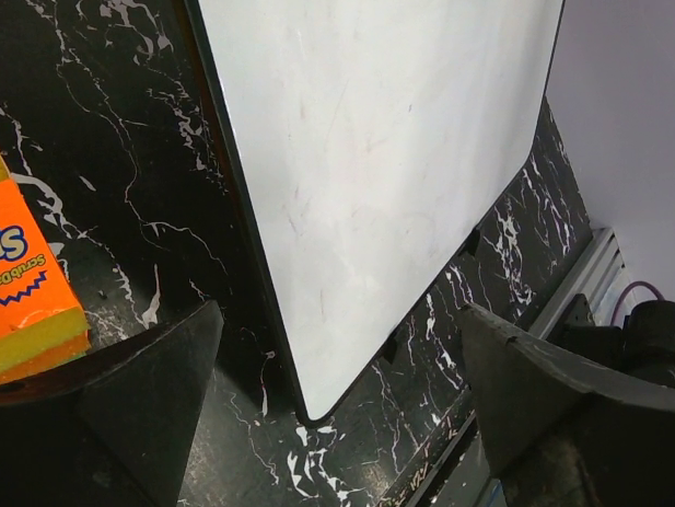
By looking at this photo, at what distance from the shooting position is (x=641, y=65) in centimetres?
61.0

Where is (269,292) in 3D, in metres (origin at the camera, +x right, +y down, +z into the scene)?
(-0.029, 0.017, 0.183)

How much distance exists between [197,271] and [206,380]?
0.450 feet

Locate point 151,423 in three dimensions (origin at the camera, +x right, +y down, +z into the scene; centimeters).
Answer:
(-4.3, 3.9, 9.8)

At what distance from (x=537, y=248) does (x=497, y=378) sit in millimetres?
493

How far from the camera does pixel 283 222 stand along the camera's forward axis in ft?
0.577

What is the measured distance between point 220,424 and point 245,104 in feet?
0.641

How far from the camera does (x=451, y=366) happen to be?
402 mm

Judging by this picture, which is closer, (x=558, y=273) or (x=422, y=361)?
(x=422, y=361)

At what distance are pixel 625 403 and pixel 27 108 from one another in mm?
275

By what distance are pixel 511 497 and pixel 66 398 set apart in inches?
3.91

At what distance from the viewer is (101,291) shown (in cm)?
22.7

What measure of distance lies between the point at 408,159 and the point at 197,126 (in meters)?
0.139

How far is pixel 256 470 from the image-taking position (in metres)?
0.266

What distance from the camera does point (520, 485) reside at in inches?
3.82

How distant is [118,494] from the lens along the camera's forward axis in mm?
85

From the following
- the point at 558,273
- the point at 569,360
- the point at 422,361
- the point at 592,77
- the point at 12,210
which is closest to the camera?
the point at 569,360

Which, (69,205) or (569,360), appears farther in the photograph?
(69,205)

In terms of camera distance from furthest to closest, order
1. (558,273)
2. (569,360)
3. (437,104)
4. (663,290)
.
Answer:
(663,290) > (558,273) > (437,104) > (569,360)

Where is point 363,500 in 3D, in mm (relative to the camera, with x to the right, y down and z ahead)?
(20, 185, 314)

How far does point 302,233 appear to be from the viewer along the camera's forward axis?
7.44 inches

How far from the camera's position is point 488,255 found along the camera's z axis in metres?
0.473

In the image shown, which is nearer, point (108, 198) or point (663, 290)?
point (108, 198)
